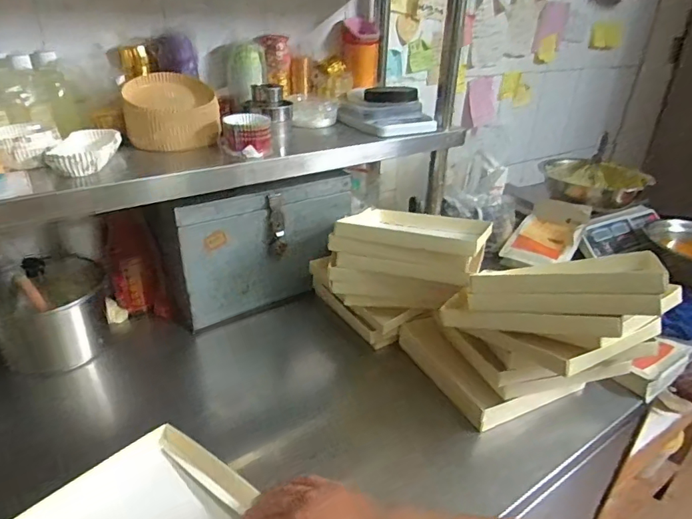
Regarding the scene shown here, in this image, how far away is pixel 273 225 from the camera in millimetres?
865

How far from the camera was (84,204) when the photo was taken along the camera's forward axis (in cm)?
86.0

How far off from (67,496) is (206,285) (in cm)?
37.8

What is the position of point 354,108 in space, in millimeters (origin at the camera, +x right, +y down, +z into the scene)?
(17, -304, 957)

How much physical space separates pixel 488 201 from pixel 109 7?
33.32 inches

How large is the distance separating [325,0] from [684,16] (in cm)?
171.4

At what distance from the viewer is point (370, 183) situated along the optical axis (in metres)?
1.229

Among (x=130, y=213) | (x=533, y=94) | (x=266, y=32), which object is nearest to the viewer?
(x=130, y=213)

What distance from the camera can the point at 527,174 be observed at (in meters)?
1.626

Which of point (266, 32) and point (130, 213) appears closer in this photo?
point (130, 213)

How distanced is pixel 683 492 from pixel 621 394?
1.040 m

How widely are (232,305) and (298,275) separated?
0.471 feet

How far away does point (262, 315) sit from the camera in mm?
974

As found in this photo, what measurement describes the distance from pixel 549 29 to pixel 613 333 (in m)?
1.213

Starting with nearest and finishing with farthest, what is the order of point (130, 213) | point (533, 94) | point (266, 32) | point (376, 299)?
1. point (376, 299)
2. point (130, 213)
3. point (266, 32)
4. point (533, 94)

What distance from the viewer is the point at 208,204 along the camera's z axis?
78.6 cm

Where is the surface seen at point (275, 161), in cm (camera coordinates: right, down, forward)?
(-12.1, -16.9, 82.1)

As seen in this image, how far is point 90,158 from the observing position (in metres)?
0.659

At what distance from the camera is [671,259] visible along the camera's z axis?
42.00 inches

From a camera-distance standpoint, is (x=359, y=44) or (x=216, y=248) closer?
(x=216, y=248)

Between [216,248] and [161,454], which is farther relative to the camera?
[216,248]

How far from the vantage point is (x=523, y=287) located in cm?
60.5

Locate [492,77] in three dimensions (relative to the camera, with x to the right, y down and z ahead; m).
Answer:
(0.410, -0.510, 1.336)
